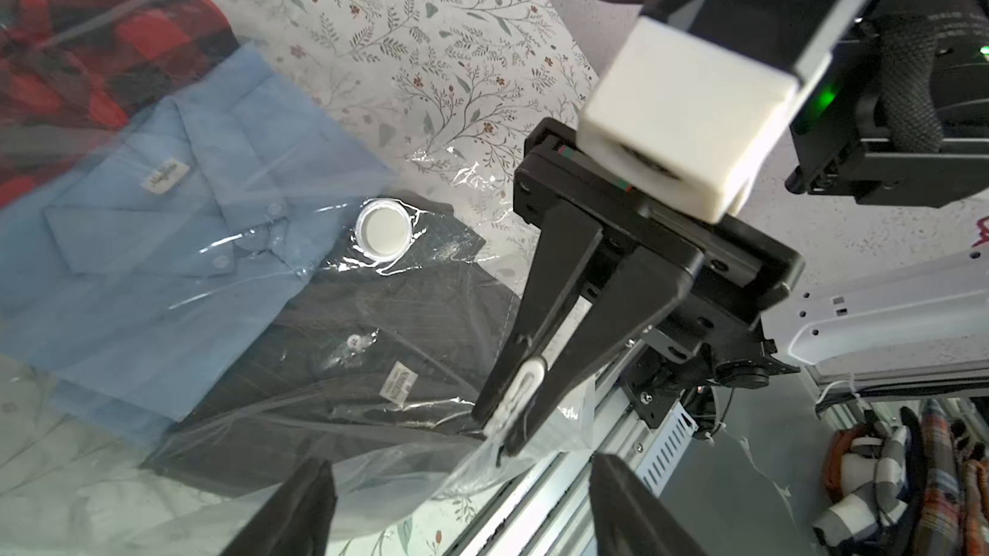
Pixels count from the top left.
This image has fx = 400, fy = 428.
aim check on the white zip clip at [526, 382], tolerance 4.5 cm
Yes
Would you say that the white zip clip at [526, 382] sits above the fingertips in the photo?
Yes
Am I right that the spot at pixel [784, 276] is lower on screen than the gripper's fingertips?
No
